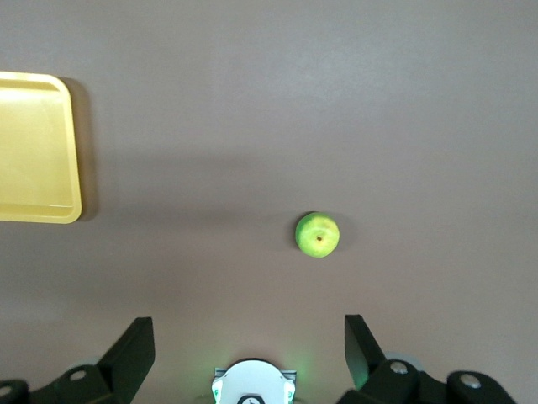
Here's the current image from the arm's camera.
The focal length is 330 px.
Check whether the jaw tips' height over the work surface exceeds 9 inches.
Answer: Yes
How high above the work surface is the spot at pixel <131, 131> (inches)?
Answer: 0.0 inches
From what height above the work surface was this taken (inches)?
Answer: 23.8 inches
